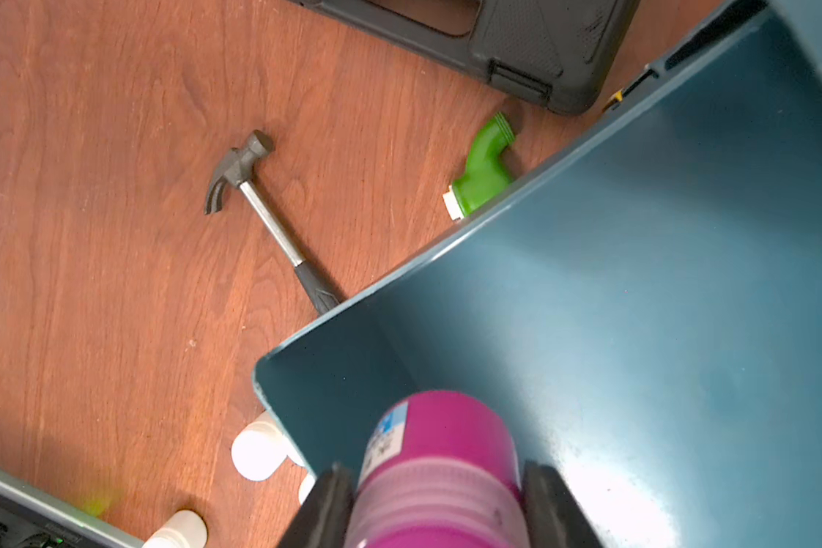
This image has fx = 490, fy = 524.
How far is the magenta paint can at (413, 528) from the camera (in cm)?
7.1
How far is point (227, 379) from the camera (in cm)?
36.6
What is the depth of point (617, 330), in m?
0.17
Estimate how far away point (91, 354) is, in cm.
38.7
